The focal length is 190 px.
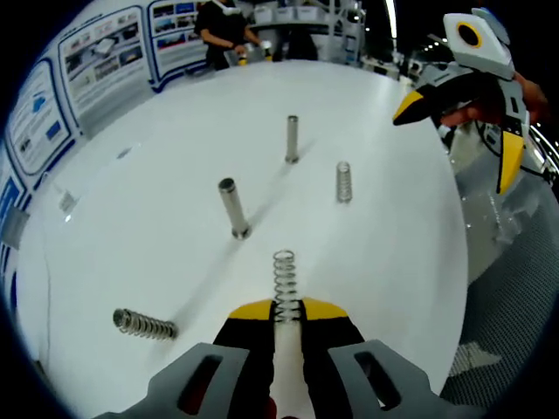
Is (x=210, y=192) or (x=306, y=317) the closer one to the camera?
(x=306, y=317)

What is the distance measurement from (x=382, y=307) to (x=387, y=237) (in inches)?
2.64

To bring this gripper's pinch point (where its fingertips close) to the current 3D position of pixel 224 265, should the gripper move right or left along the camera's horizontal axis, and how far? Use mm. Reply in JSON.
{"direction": "left", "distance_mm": 51}

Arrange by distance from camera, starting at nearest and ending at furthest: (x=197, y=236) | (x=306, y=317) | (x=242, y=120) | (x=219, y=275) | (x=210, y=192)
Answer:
(x=306, y=317) < (x=219, y=275) < (x=197, y=236) < (x=210, y=192) < (x=242, y=120)

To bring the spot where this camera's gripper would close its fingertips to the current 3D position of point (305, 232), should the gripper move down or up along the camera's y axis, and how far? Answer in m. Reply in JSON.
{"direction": "up", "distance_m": 0.042}

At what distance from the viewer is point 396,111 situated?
0.39 metres

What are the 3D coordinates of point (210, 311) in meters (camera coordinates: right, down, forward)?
(-0.054, 0.073, 0.118)

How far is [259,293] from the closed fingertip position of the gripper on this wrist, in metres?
0.02

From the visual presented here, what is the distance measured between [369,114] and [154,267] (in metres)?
0.46

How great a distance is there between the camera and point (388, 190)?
0.632ft

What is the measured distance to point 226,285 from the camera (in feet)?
0.43

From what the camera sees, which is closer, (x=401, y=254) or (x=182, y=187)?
(x=401, y=254)

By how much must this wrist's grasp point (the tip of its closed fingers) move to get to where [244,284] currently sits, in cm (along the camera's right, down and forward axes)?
(-3.2, -0.5, 1.7)

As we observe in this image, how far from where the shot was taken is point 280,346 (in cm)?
10.4

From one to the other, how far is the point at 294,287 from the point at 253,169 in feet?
0.47

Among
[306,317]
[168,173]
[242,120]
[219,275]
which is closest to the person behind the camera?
[306,317]

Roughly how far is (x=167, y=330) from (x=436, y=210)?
11.79 inches

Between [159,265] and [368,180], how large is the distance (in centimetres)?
24.1

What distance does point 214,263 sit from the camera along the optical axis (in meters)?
0.14

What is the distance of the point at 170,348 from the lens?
95 mm

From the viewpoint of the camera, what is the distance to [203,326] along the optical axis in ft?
0.36

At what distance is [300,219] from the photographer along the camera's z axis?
16.9 centimetres

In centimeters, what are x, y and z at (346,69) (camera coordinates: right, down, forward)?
(42.2, -95.6, 89.8)

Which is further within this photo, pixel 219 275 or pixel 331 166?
pixel 331 166

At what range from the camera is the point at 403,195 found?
188 millimetres

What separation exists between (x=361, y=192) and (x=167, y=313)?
0.22 meters

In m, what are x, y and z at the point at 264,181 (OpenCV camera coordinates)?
(-0.020, -0.036, 0.201)
